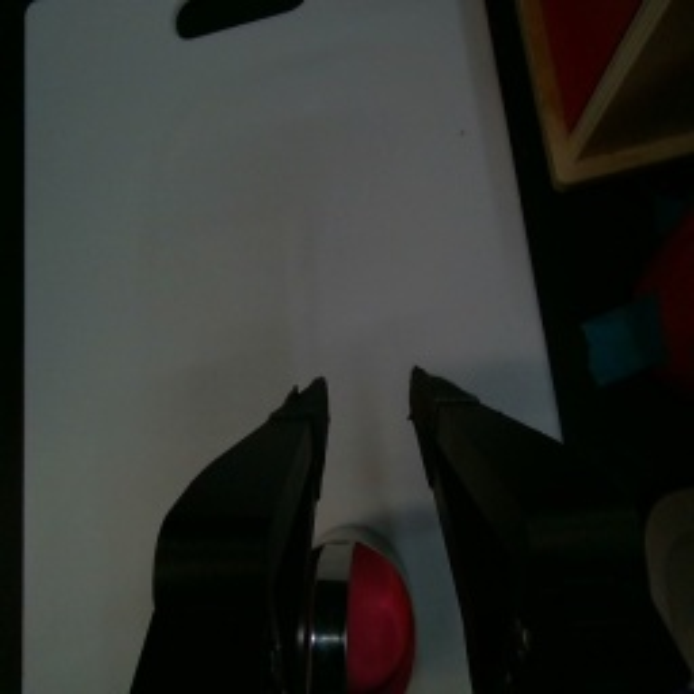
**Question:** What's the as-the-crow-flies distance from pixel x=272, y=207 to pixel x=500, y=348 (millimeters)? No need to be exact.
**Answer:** 137 millimeters

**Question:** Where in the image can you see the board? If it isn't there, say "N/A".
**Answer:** x=242, y=245

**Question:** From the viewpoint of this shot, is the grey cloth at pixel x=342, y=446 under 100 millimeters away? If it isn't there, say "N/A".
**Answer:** N/A

